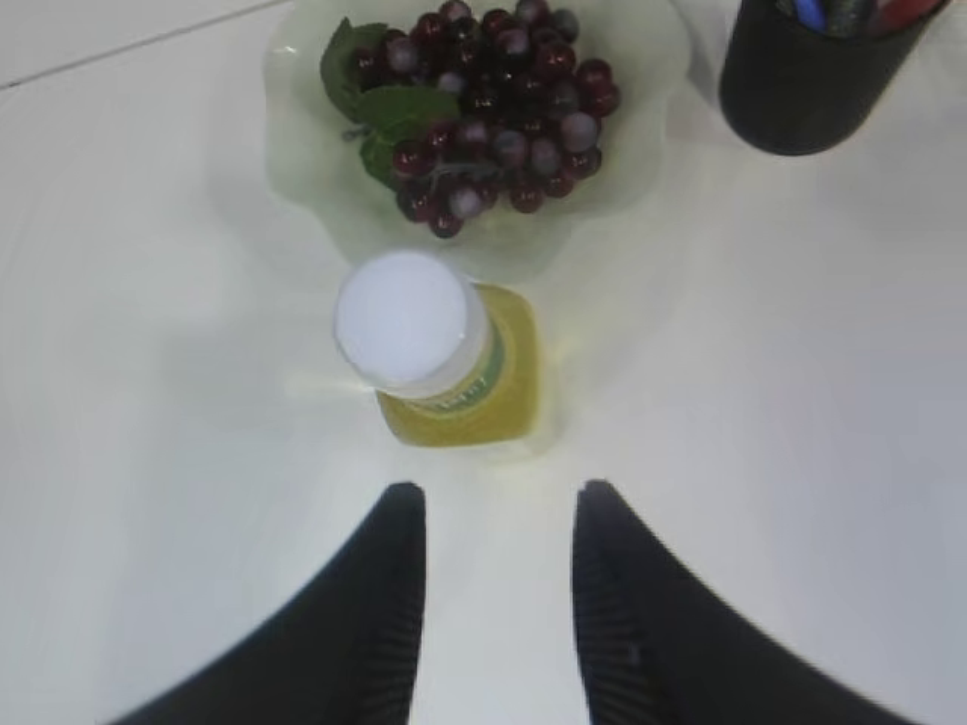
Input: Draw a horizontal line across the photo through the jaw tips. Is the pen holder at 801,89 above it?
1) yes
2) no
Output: 1
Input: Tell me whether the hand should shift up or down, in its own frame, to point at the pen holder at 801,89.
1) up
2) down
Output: 1
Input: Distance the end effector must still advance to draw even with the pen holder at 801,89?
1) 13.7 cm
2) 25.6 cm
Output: 2
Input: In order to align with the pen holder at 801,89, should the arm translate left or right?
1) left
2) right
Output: 2
